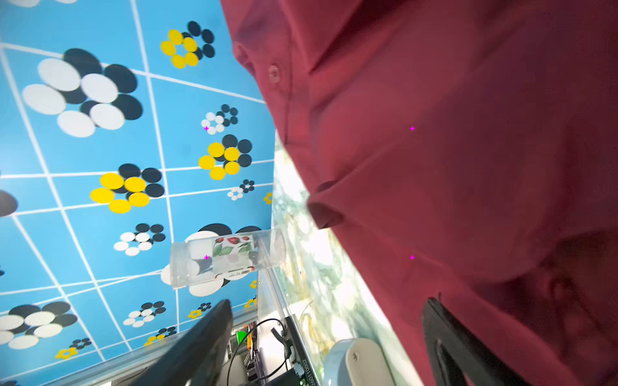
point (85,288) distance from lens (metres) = 0.42
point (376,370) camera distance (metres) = 0.18
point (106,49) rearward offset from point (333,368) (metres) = 0.11
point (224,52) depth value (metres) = 0.35
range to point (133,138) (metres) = 0.35
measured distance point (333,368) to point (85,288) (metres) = 0.53
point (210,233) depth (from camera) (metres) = 0.50
